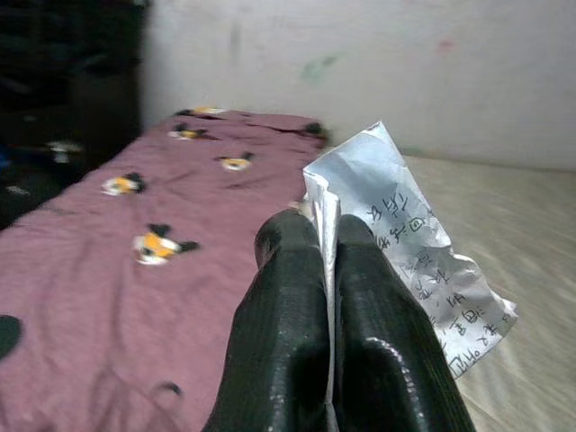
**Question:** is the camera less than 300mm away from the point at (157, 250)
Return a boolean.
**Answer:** false

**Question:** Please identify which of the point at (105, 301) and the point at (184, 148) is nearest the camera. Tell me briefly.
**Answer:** The point at (105, 301).

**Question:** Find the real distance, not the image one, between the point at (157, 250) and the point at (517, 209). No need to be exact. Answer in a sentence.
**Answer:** The distance is about 943mm.

